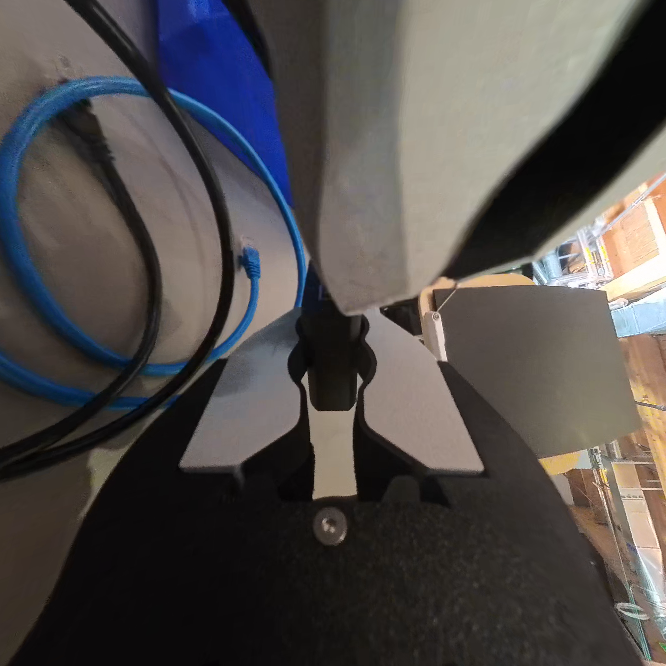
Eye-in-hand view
By my estimate, the point at (x=124, y=219) is 14.7 cm from the camera.
The z-distance from the camera to the point at (x=241, y=322) is 20.3 cm.
The point at (x=291, y=324) and the point at (x=124, y=219) are 11.5 cm apart.
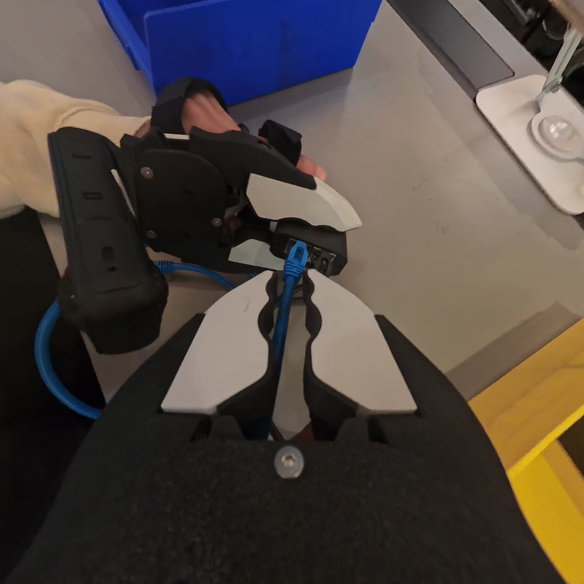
By my estimate, the point at (x=340, y=103) is 33.6 cm from the camera.
The z-distance from the camera to the point at (x=220, y=44) is 24.2 cm.
The point at (x=340, y=103) and the point at (x=341, y=336) are 37.5 cm apart.
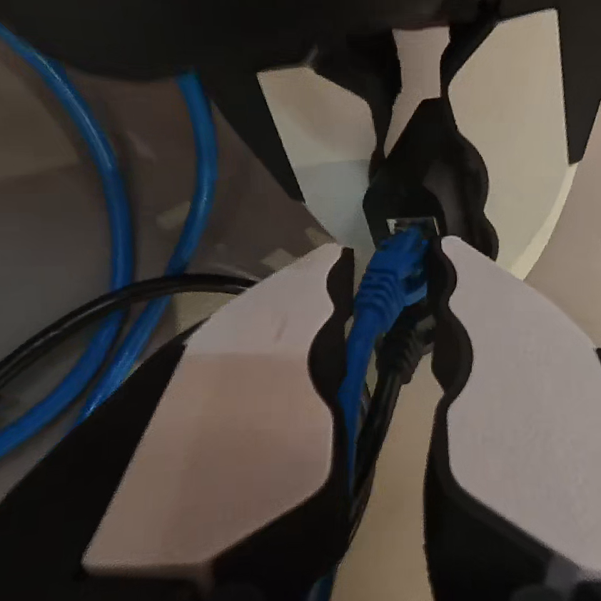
By my estimate, the point at (x=312, y=86) is 13.8 cm from the camera.
The z-distance from the camera to the point at (x=287, y=387) is 8.8 cm.
The point at (x=437, y=480) and the point at (x=312, y=86) are 10.0 cm apart.
